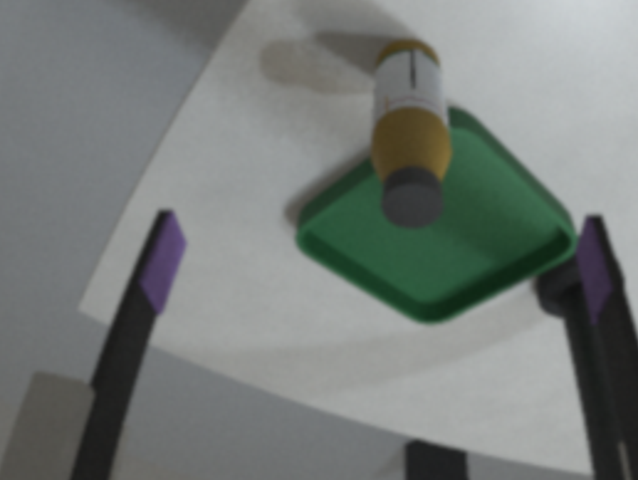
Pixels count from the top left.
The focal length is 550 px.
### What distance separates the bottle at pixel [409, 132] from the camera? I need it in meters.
Looks like 0.269 meters.

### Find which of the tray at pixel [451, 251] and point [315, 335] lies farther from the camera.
That's point [315, 335].

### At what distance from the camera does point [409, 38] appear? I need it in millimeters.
Roughly 333 millimeters.

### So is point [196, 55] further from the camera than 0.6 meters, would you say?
Yes

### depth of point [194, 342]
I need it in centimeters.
64.7 centimeters or so.

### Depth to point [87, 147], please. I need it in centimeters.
I'd estimate 169.8 centimeters.

